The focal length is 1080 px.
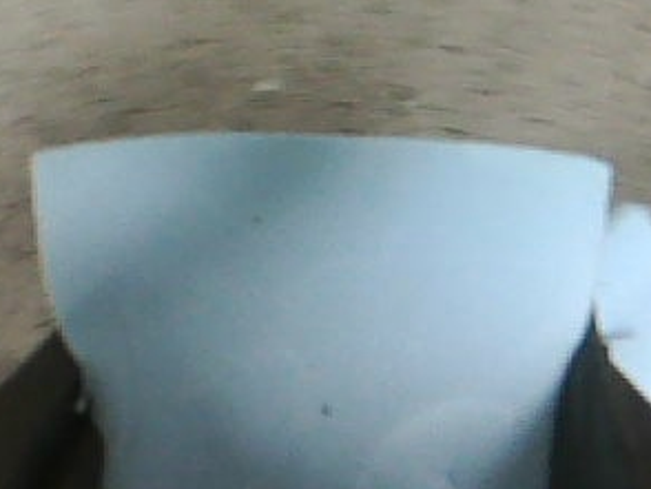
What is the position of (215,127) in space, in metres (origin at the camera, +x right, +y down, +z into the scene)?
(-0.028, -0.030, 0.273)

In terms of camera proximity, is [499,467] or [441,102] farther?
[441,102]

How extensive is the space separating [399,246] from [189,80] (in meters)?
0.178

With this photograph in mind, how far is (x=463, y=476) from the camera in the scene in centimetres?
10.9

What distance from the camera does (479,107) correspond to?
27.5cm

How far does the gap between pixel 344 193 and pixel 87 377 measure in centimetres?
3.0

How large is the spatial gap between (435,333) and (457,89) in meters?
0.177

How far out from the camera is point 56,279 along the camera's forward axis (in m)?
0.106

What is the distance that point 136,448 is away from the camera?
106 mm

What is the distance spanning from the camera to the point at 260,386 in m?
0.104

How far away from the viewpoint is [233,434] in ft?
0.345

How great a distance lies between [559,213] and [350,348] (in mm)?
25

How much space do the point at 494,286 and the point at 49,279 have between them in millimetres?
43

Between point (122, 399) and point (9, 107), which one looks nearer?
point (122, 399)

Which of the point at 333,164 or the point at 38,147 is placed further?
the point at 38,147

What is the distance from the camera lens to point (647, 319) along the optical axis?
10.06 inches

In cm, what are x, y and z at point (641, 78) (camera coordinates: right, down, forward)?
(8.1, -4.3, 27.6)

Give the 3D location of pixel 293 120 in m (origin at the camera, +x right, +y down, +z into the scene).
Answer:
(-0.008, -0.031, 0.273)

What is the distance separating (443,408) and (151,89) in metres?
0.182

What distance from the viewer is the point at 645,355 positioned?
0.249 meters

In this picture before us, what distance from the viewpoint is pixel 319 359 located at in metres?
0.104
